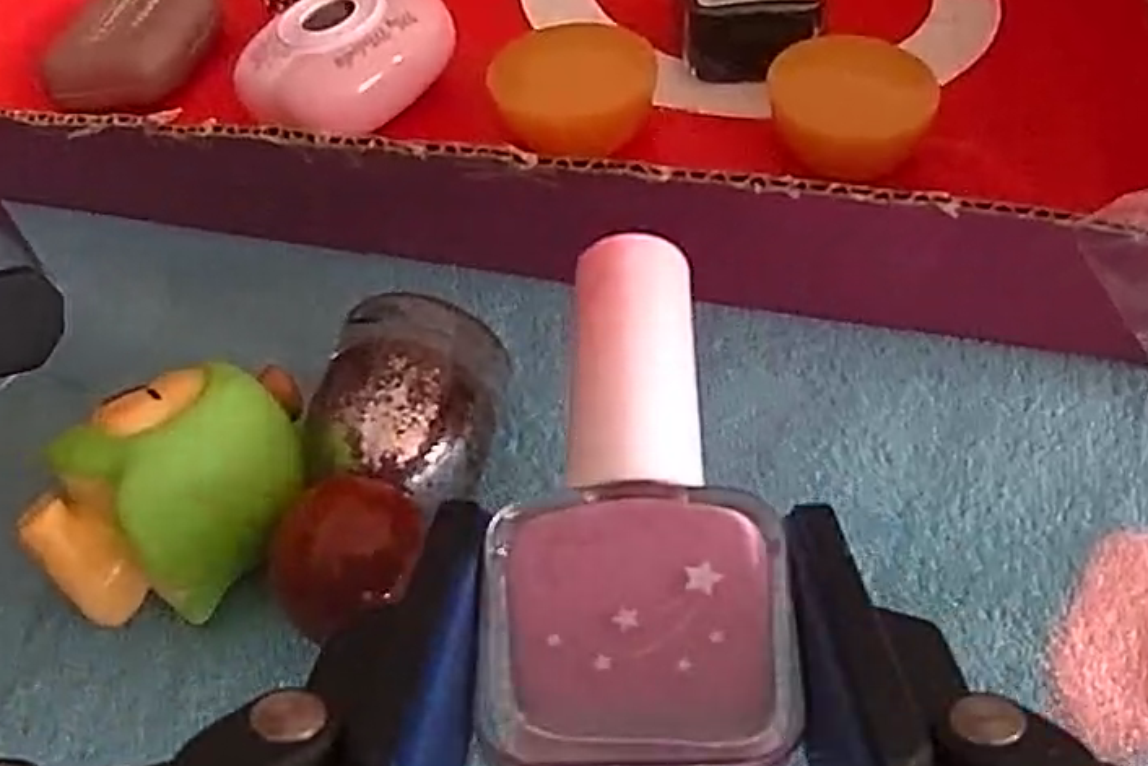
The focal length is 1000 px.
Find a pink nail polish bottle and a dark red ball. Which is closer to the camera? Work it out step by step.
Pink nail polish bottle: pixel (639, 617), depth ~ 10.1 cm
Dark red ball: pixel (350, 552), depth ~ 13.3 cm
Depths: 10.1 < 13.3
Closer to the camera: pink nail polish bottle
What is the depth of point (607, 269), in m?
0.133
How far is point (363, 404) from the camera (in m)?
0.149
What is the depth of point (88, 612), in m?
0.128
